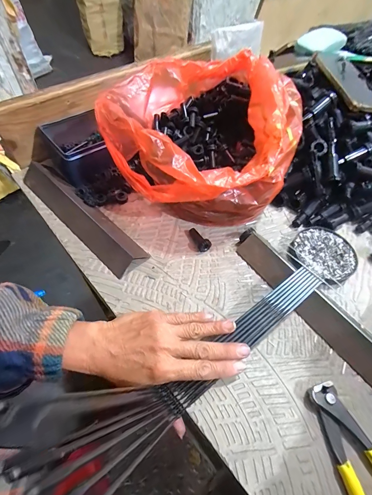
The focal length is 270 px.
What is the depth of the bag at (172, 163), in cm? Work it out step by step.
Opposite edges: (98, 129), (301, 129)
Actual size: about 30.6 cm
Apparent size = 301 - 98 = 203 px
Depth = focal length * actual size / apparent size = 270 * 30.6 / 203 = 40.7 cm
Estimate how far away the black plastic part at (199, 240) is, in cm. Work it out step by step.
Opposite edges: (188, 231), (209, 248)
Actual size: about 3.8 cm
Apparent size = sqrt((209 - 188)^2 + (248 - 231)^2) = 27 px
Depth = focal length * actual size / apparent size = 270 * 3.8 / 27 = 38.0 cm
